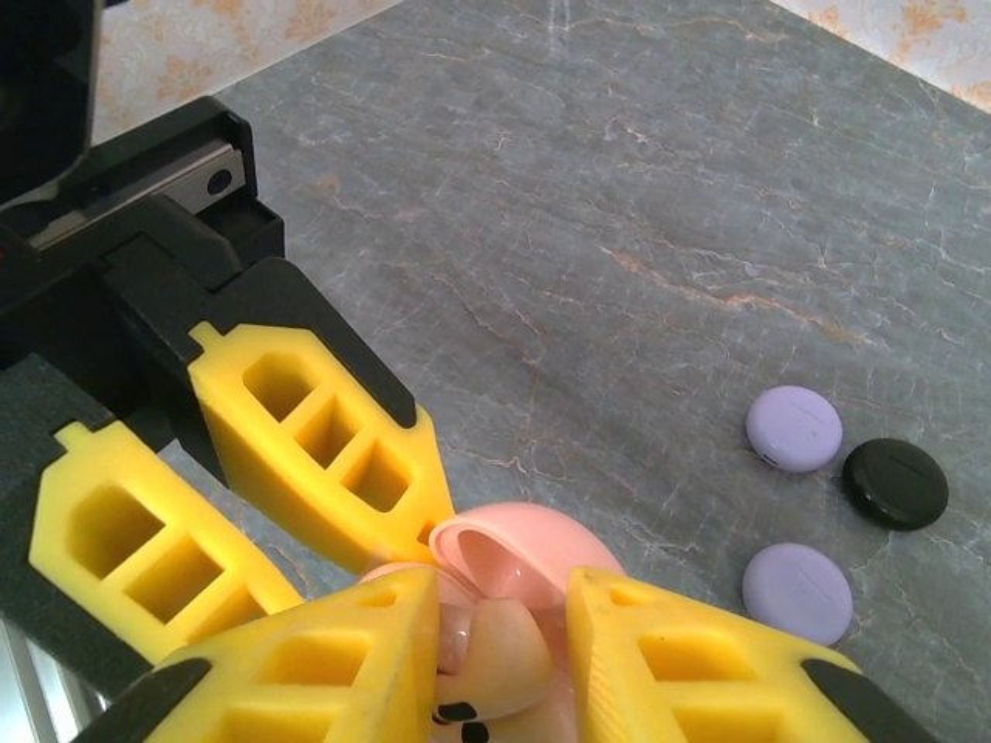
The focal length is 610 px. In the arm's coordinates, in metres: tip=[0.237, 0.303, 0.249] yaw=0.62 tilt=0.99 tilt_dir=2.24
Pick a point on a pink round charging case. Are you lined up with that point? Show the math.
Pink round charging case: pixel (514, 550)
Where the gripper would land, going straight down: (506, 599)
Error right in the picture ≈ 0.002 m
Error up in the picture ≈ 0.007 m
Picture right, in the arm's axes = (cos(yaw), sin(yaw)) = (cos(0.62), sin(0.62)) = (0.814, 0.581)
Picture up, in the arm's axes = (-sin(yaw), cos(yaw)) = (-0.581, 0.814)
Move = error right × picture right + error up × picture up = 0.002 × (0.814, 0.581) + 0.007 × (-0.581, 0.814) = (-0.002, 0.007) m
Target = tip + move = (0.237, 0.303) + (-0.002, 0.007) = (0.235, 0.310) m
Distance to move = √((-0.002)² + 0.007²) = 0.007 m
Lined up (within 0.02 m)? 0.007 < 0.02, so yes
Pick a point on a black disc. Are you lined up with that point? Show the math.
Black disc: pixel (895, 483)
Where the gripper would land, going straight down: (506, 599)
Error right in the picture ≈ 0.187 m
Error up in the picture ≈ 0.090 m
Picture right, in the arm's axes = (cos(yaw), sin(yaw)) = (cos(0.62), sin(0.62)) = (0.814, 0.581)
Picture up, in the arm's axes = (-sin(yaw), cos(yaw)) = (-0.581, 0.814)
Move = error right × picture right + error up × picture up = 0.187 × (0.814, 0.581) + 0.090 × (-0.581, 0.814) = (0.100, 0.182) m
Target = tip + move = (0.237, 0.303) + (0.100, 0.182) = (0.337, 0.485) m
Distance to move = √(0.100² + 0.182²) = 0.208 m
Lined up (within 0.02 m)? 0.208 ≥ 0.02, so no
